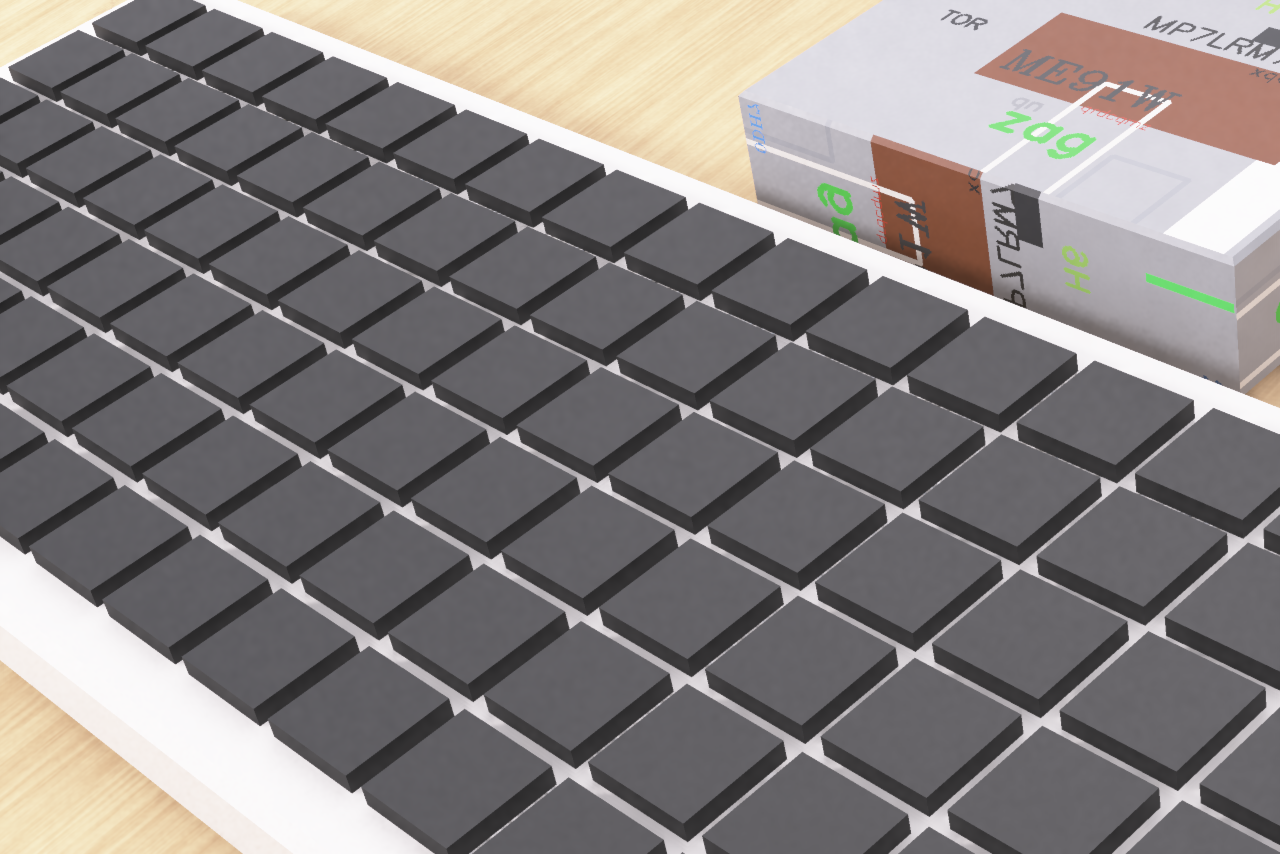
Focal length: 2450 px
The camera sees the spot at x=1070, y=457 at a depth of 312mm.
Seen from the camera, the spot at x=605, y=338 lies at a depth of 350mm.
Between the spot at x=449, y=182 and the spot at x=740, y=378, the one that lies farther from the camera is the spot at x=449, y=182.
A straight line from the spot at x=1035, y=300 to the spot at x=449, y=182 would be 98mm long.
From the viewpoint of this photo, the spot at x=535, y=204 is 383mm away.
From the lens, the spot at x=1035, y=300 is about 360mm away.
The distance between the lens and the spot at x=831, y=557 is 305mm.
